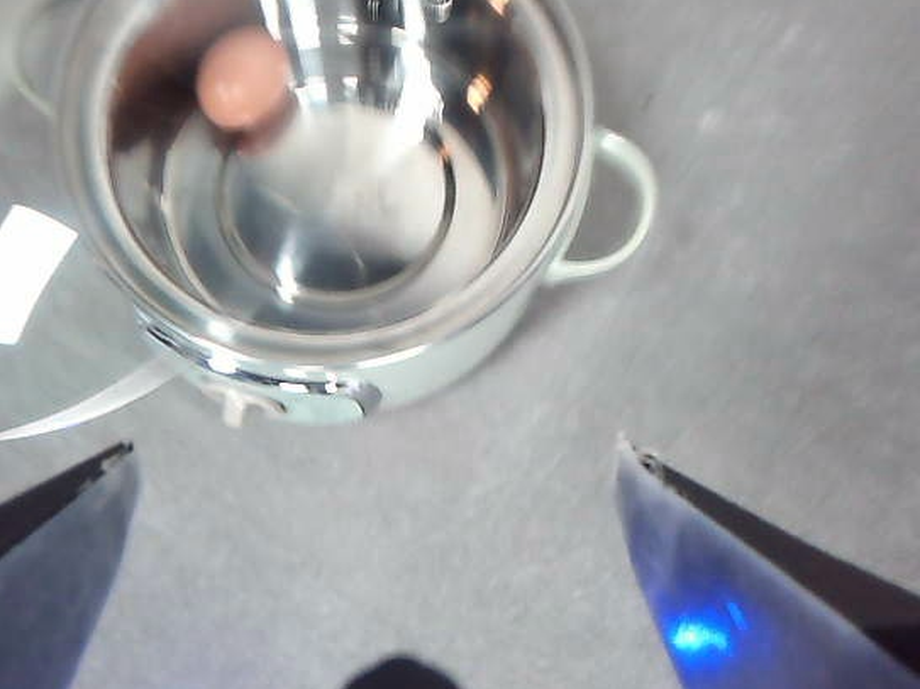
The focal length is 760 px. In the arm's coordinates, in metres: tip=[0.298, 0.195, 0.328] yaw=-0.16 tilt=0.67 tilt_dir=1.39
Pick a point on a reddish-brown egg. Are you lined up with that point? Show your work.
Reddish-brown egg: pixel (244, 77)
Spot straight below the gripper: (375, 525)
Gap right in the image ~ -0.073 m
Gap up in the image ~ 0.221 m
Image right, in the arm's axes = (cos(yaw), sin(yaw)) = (cos(-0.16), sin(-0.16)) = (0.987, -0.159)
Image up, in the arm's axes = (-sin(yaw), cos(yaw)) = (0.159, 0.987)
Move = gap right * image right + gap up * image up = -0.073 * (0.987, -0.159) + 0.221 * (0.159, 0.987) = (-0.037, 0.230) m
Target = tip + move = (0.298, 0.195) + (-0.037, 0.230) = (0.261, 0.425) m
Distance to move = sqrt((-0.037)**2 + 0.230**2) = 0.233 m
Lined up (within 0.02 m)? 0.233 >= 0.02, so no
